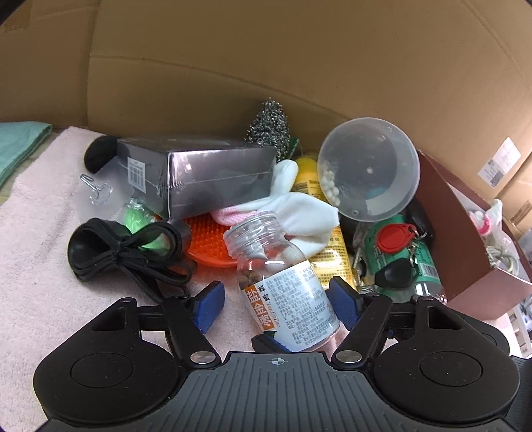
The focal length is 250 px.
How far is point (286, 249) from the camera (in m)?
0.145
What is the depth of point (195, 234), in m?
0.159
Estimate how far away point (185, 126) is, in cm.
23.7
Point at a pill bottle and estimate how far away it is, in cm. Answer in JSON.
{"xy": [287, 302], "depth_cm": 12.9}
